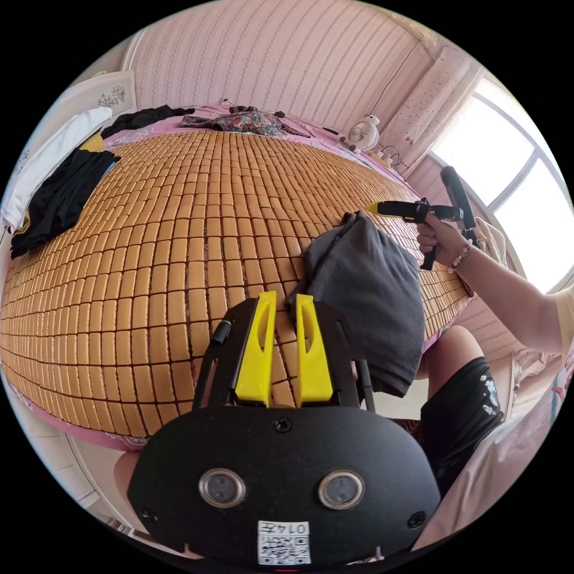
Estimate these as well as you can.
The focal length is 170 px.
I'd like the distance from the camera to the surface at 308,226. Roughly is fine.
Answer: Approximately 0.34 metres.
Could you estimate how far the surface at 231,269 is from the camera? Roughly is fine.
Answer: The depth is 0.24 metres.
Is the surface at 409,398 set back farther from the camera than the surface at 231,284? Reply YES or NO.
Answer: YES
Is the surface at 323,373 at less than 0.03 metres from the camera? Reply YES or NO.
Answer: NO
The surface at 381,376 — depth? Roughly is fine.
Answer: Roughly 0.22 metres.
